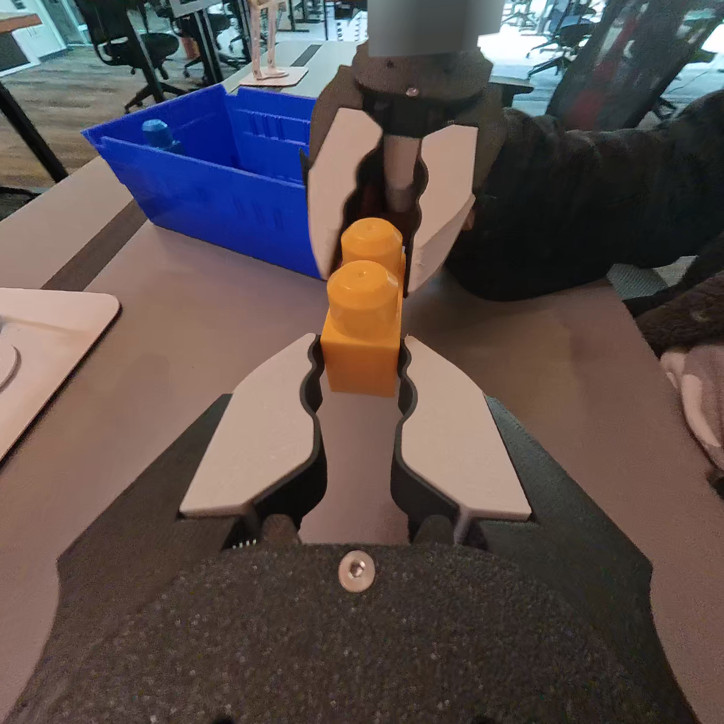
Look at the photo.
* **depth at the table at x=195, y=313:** 302 mm.
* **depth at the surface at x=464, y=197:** 140 mm.
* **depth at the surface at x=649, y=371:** 261 mm.
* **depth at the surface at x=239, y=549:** 51 mm.
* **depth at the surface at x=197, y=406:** 241 mm.
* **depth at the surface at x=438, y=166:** 146 mm.
